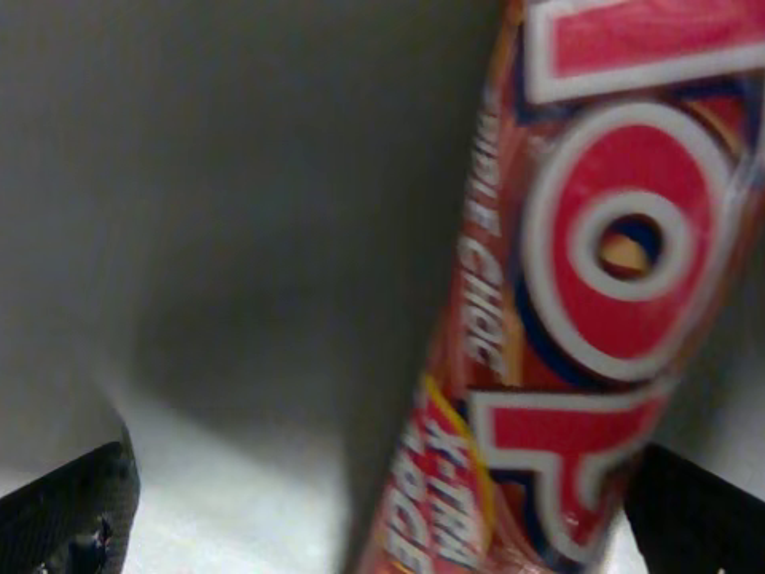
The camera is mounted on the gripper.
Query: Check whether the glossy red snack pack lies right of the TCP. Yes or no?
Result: yes
